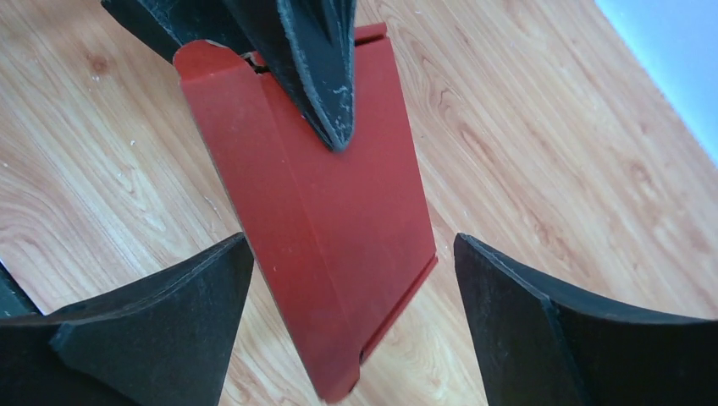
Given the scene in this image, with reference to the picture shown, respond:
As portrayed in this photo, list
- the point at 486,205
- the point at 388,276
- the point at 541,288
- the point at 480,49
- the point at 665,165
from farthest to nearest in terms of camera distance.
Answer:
1. the point at 665,165
2. the point at 480,49
3. the point at 486,205
4. the point at 388,276
5. the point at 541,288

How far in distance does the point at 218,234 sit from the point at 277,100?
0.580ft

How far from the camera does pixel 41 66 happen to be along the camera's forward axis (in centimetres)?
25.1

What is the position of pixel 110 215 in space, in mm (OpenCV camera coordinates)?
(-166, 10, 244)

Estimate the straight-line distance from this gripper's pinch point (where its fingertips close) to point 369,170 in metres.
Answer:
0.033

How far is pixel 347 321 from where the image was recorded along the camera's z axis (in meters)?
0.140

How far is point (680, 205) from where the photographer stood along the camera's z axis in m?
0.466

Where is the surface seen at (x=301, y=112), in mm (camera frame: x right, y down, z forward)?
(-18, -30, 122)

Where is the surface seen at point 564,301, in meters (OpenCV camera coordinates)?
(0.046, 0.022, 0.079)

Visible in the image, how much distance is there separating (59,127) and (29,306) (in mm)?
118

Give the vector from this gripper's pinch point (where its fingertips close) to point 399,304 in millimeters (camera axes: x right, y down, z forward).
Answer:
(26, 30, 17)

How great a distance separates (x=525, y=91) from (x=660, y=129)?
236mm

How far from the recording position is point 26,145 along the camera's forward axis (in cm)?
23.7

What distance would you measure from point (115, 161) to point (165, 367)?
0.222m

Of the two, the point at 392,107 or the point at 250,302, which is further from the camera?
the point at 250,302

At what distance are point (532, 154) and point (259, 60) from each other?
0.360 meters

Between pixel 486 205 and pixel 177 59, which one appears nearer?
pixel 177 59

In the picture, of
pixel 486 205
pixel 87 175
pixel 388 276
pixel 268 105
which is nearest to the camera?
pixel 268 105

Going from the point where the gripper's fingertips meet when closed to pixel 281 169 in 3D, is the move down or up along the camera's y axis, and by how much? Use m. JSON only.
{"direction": "up", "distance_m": 0.028}

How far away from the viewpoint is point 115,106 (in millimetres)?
262

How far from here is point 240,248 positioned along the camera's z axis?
13.3cm

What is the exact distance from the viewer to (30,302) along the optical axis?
0.715 feet

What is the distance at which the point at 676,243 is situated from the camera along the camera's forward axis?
445 millimetres

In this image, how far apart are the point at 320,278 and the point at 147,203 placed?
184mm

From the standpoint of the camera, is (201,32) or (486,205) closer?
(201,32)

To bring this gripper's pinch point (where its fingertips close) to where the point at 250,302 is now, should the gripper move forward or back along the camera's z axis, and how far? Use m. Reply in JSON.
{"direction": "forward", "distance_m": 0.112}

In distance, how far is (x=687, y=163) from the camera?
1.620ft
